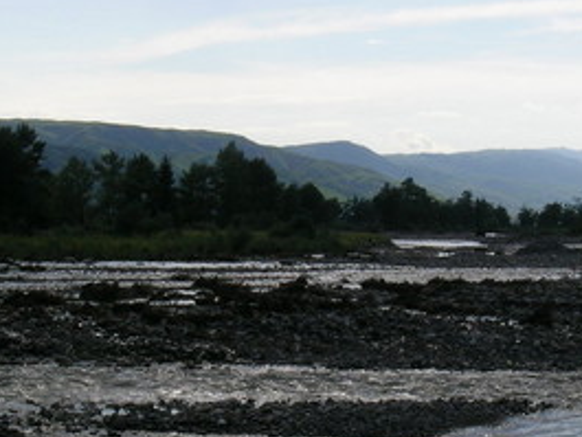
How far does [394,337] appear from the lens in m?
28.8

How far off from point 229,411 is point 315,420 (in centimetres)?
157

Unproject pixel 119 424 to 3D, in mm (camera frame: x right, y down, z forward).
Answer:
(-2762, 3369, 17211)

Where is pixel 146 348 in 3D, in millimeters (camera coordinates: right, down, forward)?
(-3534, 3206, 26000)

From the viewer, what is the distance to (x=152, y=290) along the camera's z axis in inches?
1601

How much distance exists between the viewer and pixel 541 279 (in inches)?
2192

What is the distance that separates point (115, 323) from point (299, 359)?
6573mm

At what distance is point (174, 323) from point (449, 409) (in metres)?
12.9

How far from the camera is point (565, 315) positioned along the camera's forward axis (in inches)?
1388

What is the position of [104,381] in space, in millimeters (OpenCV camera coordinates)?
(-3816, 3364, 21851)

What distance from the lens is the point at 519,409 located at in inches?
757

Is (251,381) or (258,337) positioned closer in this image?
(251,381)

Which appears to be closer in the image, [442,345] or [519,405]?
[519,405]

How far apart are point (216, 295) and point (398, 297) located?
278 inches

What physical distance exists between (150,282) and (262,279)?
6176 mm

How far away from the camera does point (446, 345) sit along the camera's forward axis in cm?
2763

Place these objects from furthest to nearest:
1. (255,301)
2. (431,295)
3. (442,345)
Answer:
(431,295) → (255,301) → (442,345)

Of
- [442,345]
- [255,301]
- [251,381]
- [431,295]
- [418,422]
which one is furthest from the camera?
[431,295]

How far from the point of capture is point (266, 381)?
22.2 m

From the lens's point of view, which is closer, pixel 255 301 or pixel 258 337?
pixel 258 337

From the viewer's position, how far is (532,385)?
73.4ft

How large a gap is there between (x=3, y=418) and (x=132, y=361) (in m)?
7.29

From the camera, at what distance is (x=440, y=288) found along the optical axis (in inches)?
1785
